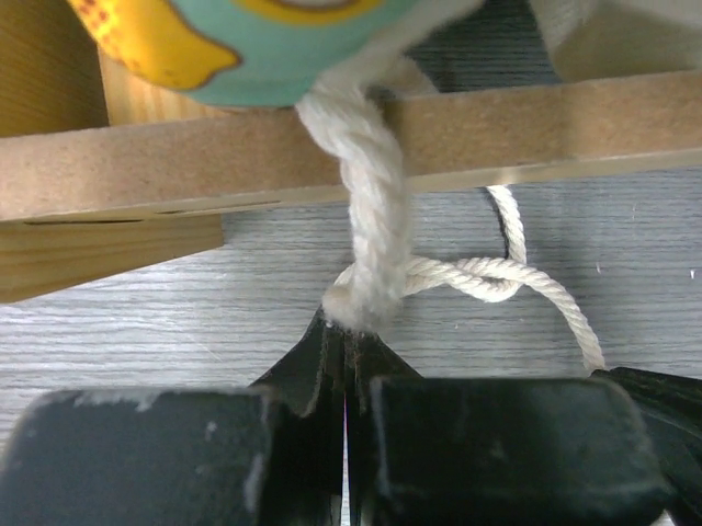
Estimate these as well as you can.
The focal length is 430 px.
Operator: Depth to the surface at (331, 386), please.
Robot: 0.081 m
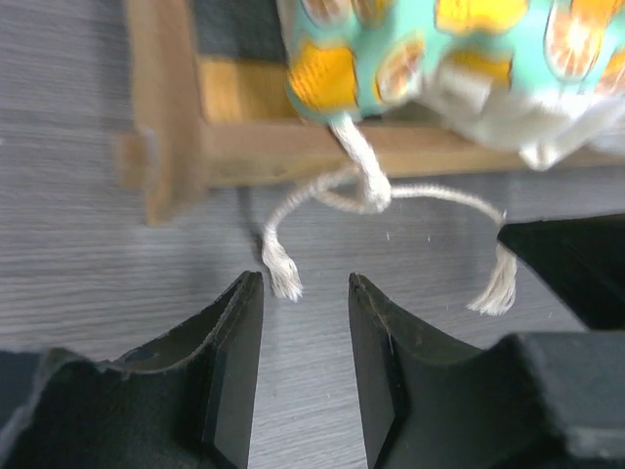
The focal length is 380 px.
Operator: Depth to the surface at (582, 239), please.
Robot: 0.193 m
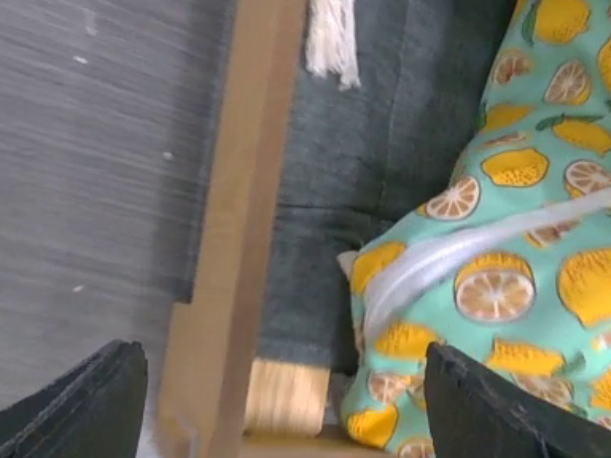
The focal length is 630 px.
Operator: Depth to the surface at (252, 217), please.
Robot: 0.193 m
